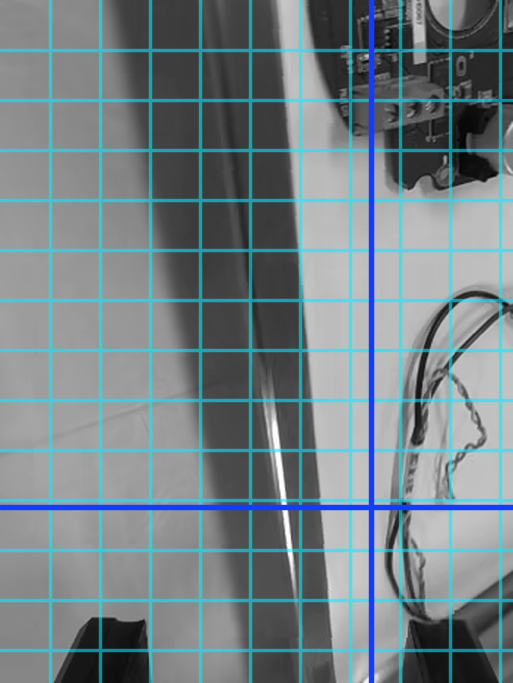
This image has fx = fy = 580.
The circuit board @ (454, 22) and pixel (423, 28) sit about 0.4 inches from each other.
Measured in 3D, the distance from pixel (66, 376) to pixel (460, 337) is 4.9 inches.
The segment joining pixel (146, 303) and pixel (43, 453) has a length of 1.7 inches.
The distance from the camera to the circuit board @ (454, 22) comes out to 5.2 inches.
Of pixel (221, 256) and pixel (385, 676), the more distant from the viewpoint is pixel (385, 676).
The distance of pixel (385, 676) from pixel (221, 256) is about 8.2 inches.
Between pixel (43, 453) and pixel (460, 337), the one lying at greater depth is pixel (460, 337).
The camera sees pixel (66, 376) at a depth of 5.1 inches.
